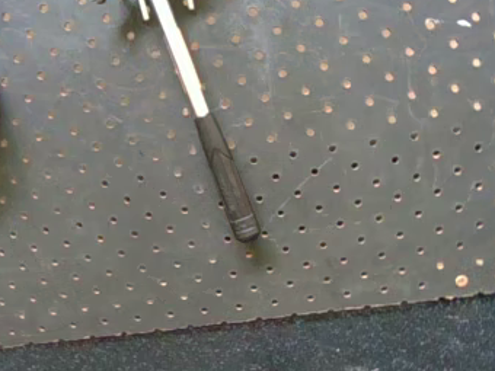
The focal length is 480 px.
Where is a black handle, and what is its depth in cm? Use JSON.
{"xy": [243, 223], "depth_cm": 32.5}
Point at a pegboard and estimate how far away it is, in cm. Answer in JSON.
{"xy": [450, 108], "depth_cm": 29.1}
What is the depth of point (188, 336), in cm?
35.3
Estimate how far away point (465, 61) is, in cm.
28.1
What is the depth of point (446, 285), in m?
0.329
